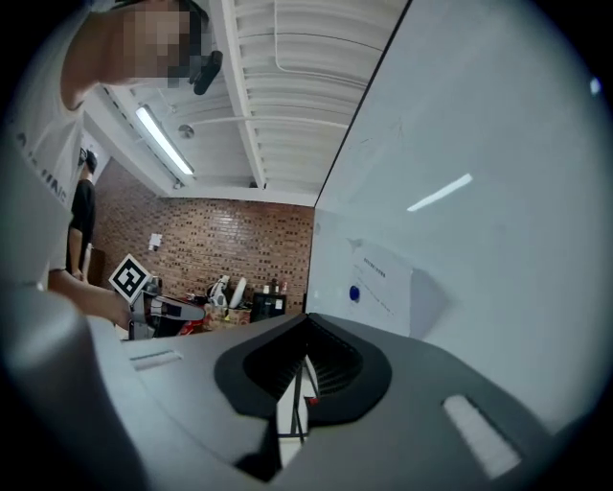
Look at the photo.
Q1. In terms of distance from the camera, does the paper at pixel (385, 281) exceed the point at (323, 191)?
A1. no

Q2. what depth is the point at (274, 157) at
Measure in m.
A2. 1.830 m

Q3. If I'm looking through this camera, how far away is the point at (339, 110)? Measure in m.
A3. 1.136 m

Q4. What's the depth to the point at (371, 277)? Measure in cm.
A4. 23.6 cm

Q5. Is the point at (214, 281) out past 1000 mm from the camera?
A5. yes

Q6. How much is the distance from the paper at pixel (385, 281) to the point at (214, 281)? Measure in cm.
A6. 222.1 cm

